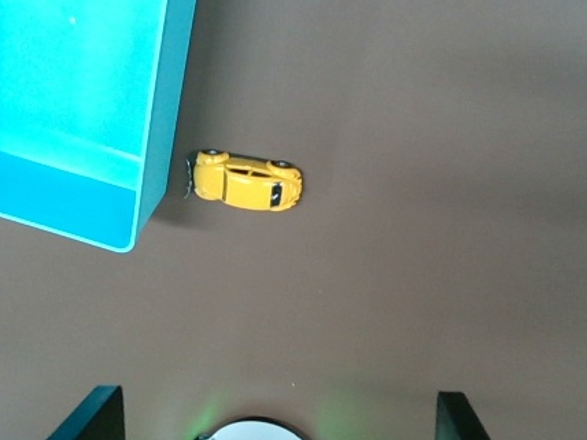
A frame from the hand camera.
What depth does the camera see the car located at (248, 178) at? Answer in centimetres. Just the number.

50

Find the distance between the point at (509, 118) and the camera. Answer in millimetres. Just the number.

476

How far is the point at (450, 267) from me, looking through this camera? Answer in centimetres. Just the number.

55

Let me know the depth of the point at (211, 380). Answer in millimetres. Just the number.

657

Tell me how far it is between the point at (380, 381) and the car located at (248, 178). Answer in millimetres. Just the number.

298

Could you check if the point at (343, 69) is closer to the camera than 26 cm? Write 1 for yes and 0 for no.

0

